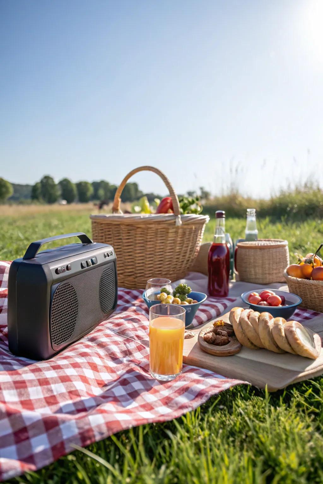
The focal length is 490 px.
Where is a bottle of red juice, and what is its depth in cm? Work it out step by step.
Position in the image: (218, 259)
Endpoints: (218, 296), (220, 210)
Size in pixels = sqrt((220 - 218)^2 + (296 - 210)^2) = 86 px
True size: about 25.5 cm
Depth = focal length * true size / size in pixels = 490 * 25.5 / 86 = 145.3 cm
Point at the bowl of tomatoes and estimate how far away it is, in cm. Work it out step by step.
Position in the image: (272, 302)
Endpoints: (241, 297), (298, 305)
Size in pixels = sqrt((298 - 241)^2 + (305 - 297)^2) = 58 px
True size: about 14.6 cm
Depth = focal length * true size / size in pixels = 490 * 14.6 / 58 = 123.3 cm
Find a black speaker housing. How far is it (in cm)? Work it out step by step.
Position in the image: (59, 295)
Endpoints: (10, 350), (104, 244)
Size in pixels = sqrt((104 - 10)^2 + (350 - 244)^2) = 142 px
True size: about 29.7 cm
Depth = focal length * true size / size in pixels = 490 * 29.7 / 142 = 102.5 cm
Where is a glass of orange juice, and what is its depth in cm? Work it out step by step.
Position in the image: (166, 341)
Endpoints: (165, 379), (166, 304)
Size in pixels = sqrt((166 - 165)^2 + (379 - 304)^2) = 75 px
True size: about 15.3 cm
Depth = focal length * true size / size in pixels = 490 * 15.3 / 75 = 100.0 cm
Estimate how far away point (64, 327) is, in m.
1.042
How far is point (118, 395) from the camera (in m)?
0.925
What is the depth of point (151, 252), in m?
1.529
